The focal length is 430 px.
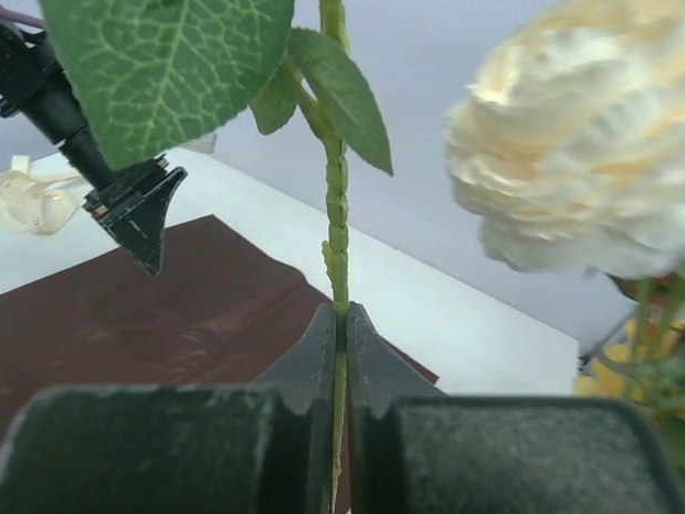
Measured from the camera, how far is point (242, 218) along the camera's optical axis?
863mm

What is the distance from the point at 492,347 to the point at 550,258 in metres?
0.719

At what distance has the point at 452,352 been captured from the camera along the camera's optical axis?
0.736m

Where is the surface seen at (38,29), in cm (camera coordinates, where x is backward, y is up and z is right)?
(-39.4, 20.8, -27.8)

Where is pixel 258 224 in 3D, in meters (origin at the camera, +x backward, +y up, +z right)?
(-0.861, 0.065, -0.168)

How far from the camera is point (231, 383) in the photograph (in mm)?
600

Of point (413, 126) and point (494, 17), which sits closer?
point (494, 17)

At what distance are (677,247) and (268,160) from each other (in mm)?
911

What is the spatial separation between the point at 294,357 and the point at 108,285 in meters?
0.664

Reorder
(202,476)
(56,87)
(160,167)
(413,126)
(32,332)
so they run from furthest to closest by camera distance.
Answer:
(413,126) → (32,332) → (160,167) → (56,87) → (202,476)

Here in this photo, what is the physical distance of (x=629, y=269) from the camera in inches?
3.85

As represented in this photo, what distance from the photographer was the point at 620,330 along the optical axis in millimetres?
784

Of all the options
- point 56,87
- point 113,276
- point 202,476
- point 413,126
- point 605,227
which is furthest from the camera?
point 413,126

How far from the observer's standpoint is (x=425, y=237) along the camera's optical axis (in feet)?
2.863

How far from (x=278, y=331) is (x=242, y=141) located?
0.478 meters

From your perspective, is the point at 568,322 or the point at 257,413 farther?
the point at 568,322

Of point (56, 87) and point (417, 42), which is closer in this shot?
point (56, 87)

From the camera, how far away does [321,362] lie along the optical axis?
0.092 metres

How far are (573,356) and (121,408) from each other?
905mm

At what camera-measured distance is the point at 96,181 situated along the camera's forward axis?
0.427 metres

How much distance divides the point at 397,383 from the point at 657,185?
65 millimetres

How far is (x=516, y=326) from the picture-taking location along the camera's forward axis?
32.29 inches

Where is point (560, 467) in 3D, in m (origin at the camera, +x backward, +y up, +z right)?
(-0.030, -0.015, 0.015)
